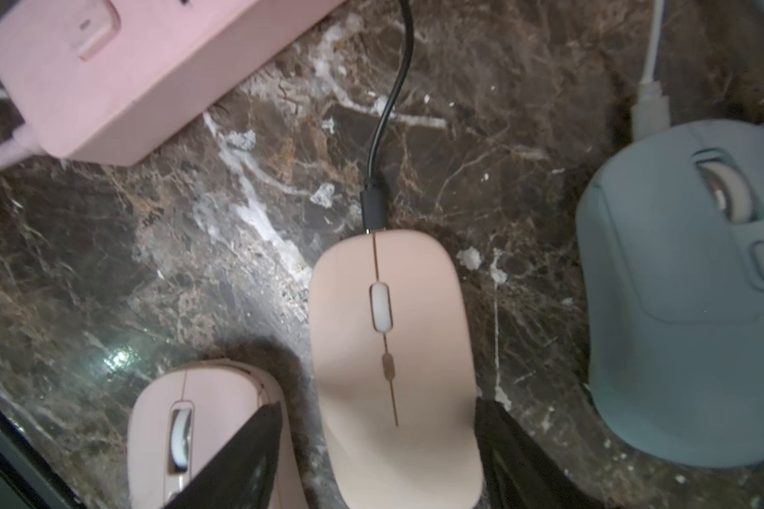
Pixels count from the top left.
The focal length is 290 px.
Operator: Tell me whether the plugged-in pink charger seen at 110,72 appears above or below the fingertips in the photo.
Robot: above
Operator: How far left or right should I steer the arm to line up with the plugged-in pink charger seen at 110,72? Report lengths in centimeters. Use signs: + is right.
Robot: -8.7
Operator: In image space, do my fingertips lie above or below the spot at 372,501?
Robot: above
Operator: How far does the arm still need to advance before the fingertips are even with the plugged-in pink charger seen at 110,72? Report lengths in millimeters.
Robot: 43
